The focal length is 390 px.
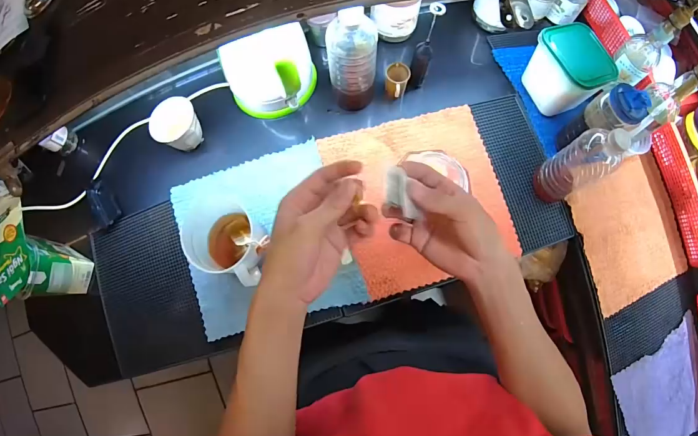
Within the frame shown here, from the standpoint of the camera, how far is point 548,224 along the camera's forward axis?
0.64 metres

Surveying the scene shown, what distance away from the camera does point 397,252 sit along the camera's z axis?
0.62m

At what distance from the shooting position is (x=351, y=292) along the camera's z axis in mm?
613

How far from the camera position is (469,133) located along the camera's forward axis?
0.67 m

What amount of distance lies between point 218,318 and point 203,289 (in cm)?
5.6

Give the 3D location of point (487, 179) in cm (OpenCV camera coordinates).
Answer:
(24.5, -7.2, 64.9)

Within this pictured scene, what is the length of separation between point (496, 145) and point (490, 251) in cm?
37.9

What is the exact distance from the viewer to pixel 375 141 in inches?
26.28

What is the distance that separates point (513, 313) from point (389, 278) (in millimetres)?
277

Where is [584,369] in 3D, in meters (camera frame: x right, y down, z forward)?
(0.624, 0.387, 0.819)

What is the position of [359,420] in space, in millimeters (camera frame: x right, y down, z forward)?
(9, 187, 321)

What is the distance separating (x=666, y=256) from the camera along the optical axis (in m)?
0.62

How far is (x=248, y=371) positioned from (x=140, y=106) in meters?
0.74

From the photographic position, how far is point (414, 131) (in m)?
0.67

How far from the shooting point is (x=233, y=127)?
73.7cm

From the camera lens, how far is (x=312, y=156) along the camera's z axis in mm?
659

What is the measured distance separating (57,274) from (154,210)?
225 mm
